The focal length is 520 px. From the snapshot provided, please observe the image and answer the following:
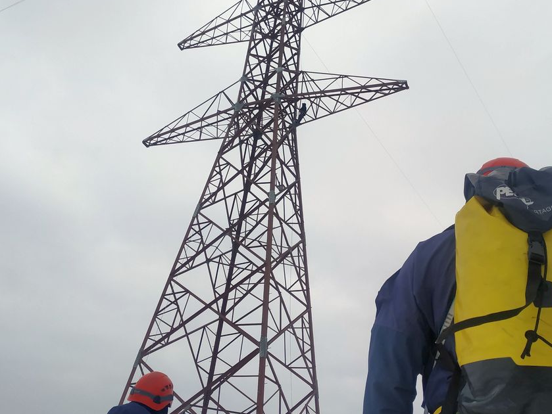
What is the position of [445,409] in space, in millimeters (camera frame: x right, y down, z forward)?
(542, 645, 1678)

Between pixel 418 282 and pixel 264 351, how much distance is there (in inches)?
295

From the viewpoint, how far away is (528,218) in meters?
1.63

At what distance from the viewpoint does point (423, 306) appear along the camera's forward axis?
6.25ft

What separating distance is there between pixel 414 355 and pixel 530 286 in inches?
20.6

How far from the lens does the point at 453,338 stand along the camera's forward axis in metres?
1.75

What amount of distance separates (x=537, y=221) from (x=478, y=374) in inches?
20.1

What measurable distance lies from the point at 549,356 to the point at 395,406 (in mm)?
585

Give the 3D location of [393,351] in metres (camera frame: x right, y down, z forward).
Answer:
(0.43, 0.52, 1.91)

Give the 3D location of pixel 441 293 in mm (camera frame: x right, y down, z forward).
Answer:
(589, 308, 1854)

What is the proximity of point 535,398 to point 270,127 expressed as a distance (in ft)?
35.8

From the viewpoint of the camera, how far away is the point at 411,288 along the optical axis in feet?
6.36

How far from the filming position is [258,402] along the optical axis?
8485 mm

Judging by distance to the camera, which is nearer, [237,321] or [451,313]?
[451,313]

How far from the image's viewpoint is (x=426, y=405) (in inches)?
76.0

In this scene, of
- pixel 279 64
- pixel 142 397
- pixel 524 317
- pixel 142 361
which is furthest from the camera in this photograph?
pixel 279 64

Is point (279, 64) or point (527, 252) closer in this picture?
point (527, 252)

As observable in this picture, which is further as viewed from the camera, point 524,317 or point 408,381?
point 408,381

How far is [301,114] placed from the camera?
11815 millimetres

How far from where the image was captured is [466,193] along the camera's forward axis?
2.00 m

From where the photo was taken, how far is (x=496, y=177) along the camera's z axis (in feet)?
5.90

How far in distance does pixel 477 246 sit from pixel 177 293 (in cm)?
919

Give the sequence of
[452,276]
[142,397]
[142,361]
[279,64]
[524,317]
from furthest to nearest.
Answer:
[279,64]
[142,361]
[142,397]
[452,276]
[524,317]
